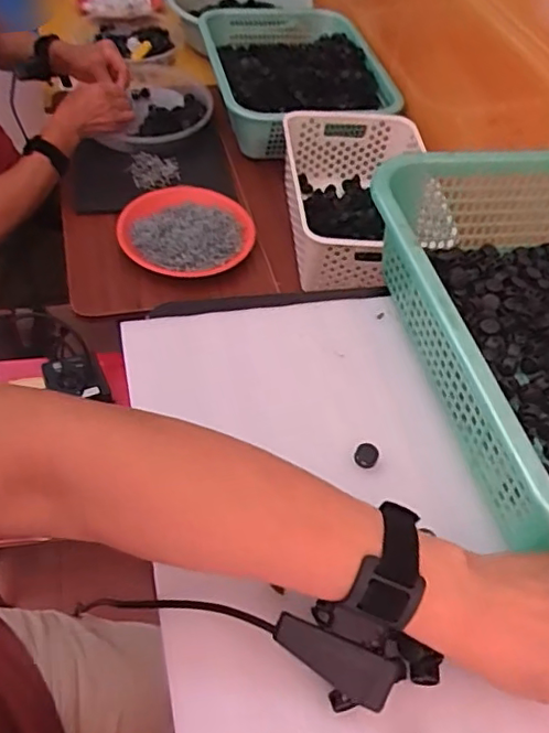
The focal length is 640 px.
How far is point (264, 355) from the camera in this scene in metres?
0.54

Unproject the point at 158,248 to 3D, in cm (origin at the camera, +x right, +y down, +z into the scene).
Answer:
(-17.1, -17.2, 92.8)

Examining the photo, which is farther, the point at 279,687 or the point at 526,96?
the point at 526,96

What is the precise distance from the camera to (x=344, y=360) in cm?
54.5

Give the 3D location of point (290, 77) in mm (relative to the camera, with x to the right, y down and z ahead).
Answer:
(27, -523, 1174)

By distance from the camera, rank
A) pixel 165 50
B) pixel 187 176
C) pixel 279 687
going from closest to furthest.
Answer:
pixel 279 687, pixel 187 176, pixel 165 50

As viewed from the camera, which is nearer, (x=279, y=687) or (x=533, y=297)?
(x=279, y=687)

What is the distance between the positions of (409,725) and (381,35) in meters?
1.14

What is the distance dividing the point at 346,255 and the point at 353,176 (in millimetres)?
312

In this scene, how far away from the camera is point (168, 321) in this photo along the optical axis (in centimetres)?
56.1

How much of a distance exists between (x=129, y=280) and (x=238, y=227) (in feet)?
0.59

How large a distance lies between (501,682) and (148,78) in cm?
122.5

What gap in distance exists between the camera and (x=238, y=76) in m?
1.12

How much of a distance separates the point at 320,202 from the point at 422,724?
80.0cm

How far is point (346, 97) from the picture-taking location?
1145mm

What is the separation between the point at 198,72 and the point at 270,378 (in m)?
0.97

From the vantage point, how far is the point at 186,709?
1.192ft

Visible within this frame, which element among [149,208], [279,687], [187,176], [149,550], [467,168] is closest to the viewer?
[149,550]

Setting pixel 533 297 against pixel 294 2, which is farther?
pixel 294 2

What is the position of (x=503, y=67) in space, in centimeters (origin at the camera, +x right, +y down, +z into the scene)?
(35.2, -46.2, 102.1)

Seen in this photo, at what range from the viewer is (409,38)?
109.1 cm

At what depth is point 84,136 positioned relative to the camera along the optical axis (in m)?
1.02

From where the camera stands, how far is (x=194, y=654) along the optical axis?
0.38 metres
